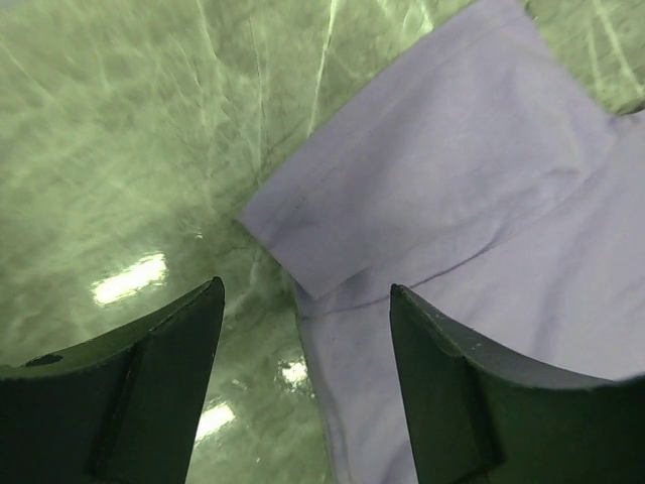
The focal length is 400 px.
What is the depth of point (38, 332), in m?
0.172
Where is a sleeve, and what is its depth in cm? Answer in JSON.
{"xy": [474, 135], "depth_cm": 19.7}
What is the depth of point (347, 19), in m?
0.192
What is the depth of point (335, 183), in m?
0.195
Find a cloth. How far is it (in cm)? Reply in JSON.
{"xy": [471, 182], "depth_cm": 19.6}
